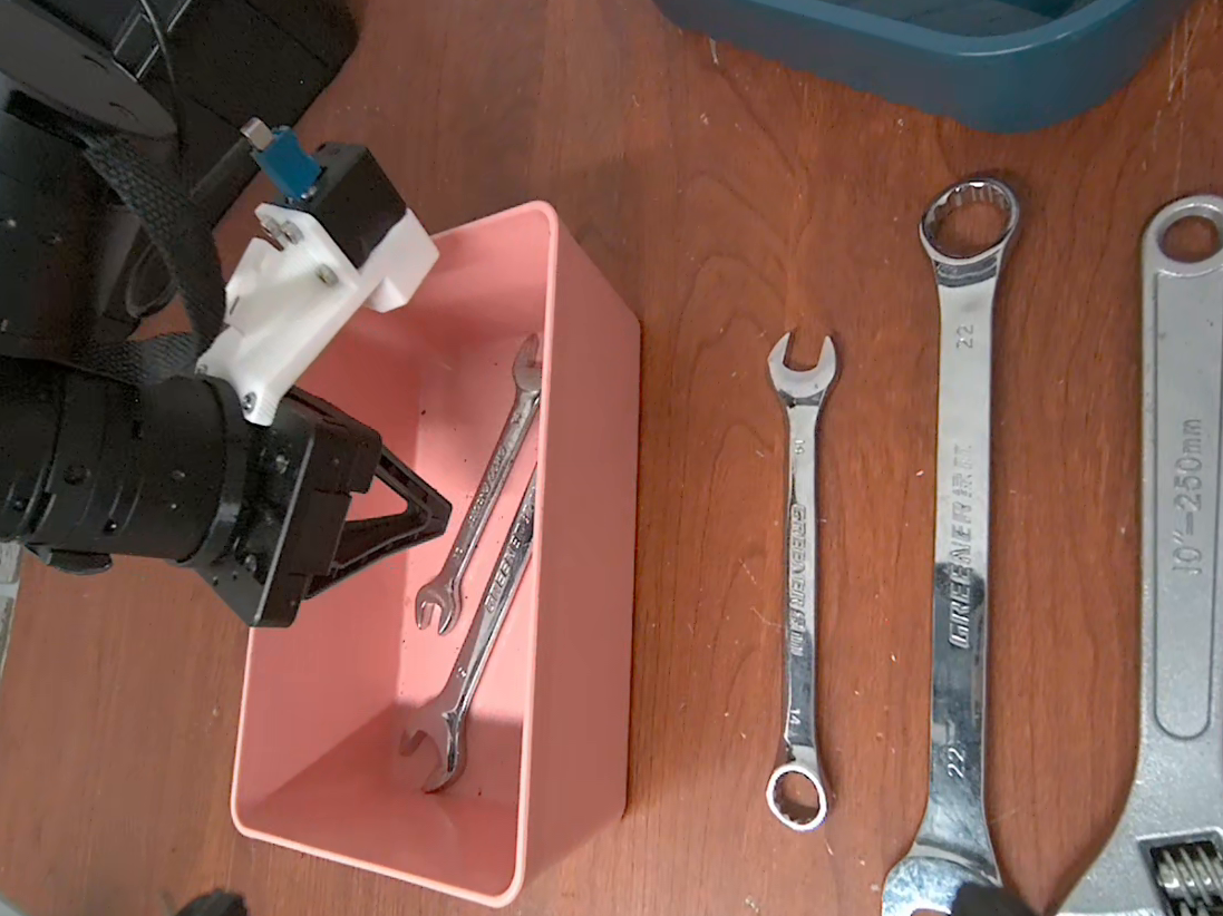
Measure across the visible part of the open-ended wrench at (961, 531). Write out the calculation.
True size ~ 24.2 cm
Edges: (939, 912), (982, 179)
Size in the image = sqrt((982 - 939)**2 + (912 - 179)**2) = 734 px
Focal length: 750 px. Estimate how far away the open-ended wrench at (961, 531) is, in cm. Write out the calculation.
Depth = focal length * true size / size in the image = 750 * 24.2 / 734 = 24.7 cm
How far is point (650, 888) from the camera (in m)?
0.306
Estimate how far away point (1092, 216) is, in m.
0.259
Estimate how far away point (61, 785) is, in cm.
56.4
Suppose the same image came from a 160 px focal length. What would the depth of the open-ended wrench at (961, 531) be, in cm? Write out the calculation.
Depth = focal length * true size / size in the image = 160 * 24.2 / 734 = 5.3 cm
